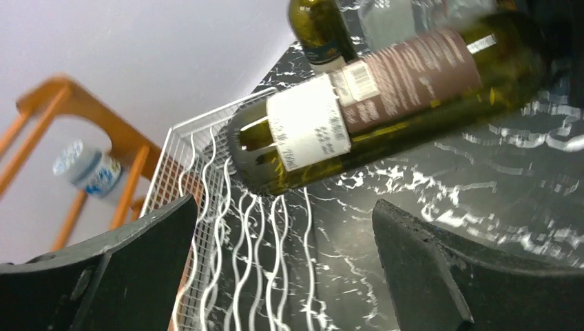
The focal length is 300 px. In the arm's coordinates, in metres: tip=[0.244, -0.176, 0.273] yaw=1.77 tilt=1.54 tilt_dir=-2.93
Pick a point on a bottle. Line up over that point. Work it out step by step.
Bottle: at (461, 75)
Spot straight below the gripper: (388, 312)
Offset right in the image ≈ 0.105 m
Offset up in the image ≈ 0.071 m
Image right, in the arm's axes = (cos(yaw), sin(yaw)) = (cos(1.77), sin(1.77)) = (-0.198, 0.980)
Image up, in the arm's axes = (-sin(yaw), cos(yaw)) = (-0.980, -0.198)
Move = offset right × image right + offset up × image up = 0.105 × (-0.198, 0.980) + 0.071 × (-0.980, -0.198) = (-0.090, 0.089) m
New position = tip + move = (0.244, -0.176) + (-0.090, 0.089) = (0.154, -0.087) m
Length of the move = √((-0.090)² + 0.089²) = 0.127 m
Lined up before moving (within 0.02 m)? 0.127 ≥ 0.02, so no
